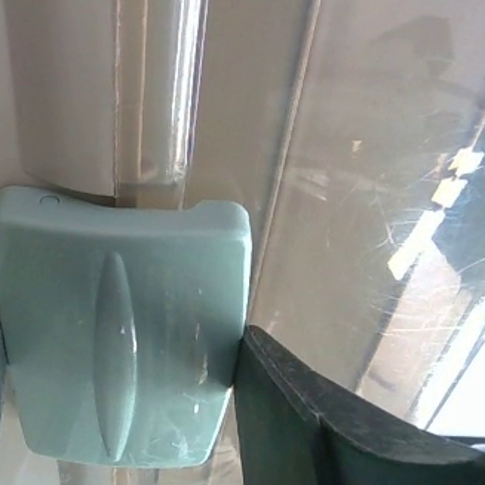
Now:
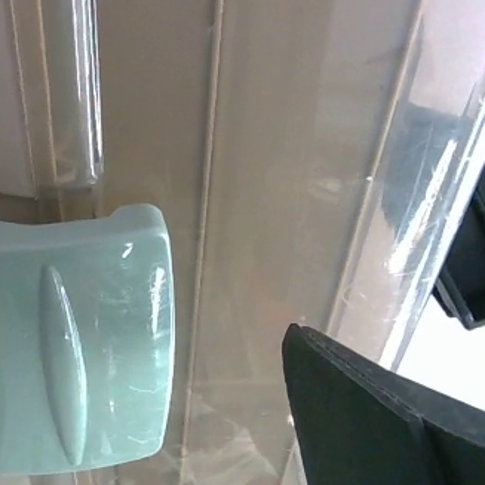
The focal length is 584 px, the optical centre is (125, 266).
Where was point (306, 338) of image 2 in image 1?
on the gripper
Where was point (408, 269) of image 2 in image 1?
moved
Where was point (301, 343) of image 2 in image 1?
on the gripper
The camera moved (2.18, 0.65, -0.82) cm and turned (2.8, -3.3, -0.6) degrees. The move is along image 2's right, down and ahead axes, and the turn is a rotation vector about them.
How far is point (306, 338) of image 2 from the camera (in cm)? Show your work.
In image 1: it moves with the camera, so can't triangulate
Estimated depth ≈ 13.2 cm
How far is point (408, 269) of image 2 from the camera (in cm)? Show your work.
In image 1: it moved, so can't triangulate
Estimated depth ≈ 15.2 cm
